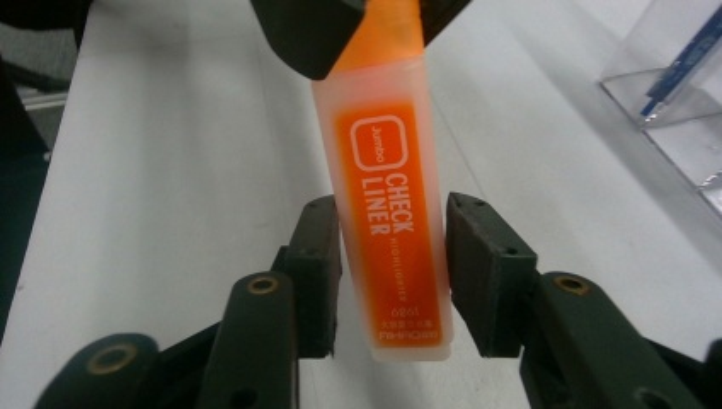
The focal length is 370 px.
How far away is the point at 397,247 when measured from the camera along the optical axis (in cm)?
8.4

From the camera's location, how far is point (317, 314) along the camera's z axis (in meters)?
0.073

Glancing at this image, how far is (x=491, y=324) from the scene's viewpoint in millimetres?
73

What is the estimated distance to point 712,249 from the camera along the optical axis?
0.160 m

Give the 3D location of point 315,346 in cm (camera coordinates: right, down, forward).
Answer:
(-0.9, 2.9, 7.4)

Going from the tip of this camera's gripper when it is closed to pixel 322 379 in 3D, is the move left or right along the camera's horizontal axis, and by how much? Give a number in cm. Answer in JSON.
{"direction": "left", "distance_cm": 2.2}

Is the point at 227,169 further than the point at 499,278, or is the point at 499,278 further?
the point at 227,169

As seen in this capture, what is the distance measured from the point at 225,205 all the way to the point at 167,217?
2.6 centimetres

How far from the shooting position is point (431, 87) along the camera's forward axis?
0.214 metres

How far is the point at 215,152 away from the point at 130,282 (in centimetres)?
7.1

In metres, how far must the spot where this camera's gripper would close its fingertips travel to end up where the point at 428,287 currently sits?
0.031

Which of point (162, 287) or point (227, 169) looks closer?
point (162, 287)

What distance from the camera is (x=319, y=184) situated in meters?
0.176

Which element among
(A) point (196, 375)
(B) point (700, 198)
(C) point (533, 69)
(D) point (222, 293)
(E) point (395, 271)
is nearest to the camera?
(A) point (196, 375)

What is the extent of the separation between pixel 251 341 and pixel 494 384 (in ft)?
0.354

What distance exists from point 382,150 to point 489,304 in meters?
0.038

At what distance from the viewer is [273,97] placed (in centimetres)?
20.7

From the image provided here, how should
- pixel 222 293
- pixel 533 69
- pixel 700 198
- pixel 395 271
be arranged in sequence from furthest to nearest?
pixel 533 69 > pixel 700 198 > pixel 222 293 > pixel 395 271

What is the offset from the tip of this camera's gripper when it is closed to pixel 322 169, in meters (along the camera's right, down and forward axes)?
(-0.027, -0.023, 0.069)

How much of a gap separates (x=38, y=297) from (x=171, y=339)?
5.9cm

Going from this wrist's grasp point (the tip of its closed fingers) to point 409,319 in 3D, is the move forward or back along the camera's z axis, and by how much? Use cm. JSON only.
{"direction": "back", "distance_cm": 2.5}

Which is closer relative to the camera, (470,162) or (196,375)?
(196,375)

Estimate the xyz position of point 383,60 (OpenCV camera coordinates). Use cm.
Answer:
(0.5, -2.8, 7.3)

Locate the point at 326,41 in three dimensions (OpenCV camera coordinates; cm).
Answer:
(-0.6, -2.7, 6.1)

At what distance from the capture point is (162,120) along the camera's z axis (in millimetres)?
198

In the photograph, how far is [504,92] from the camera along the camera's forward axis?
214 mm
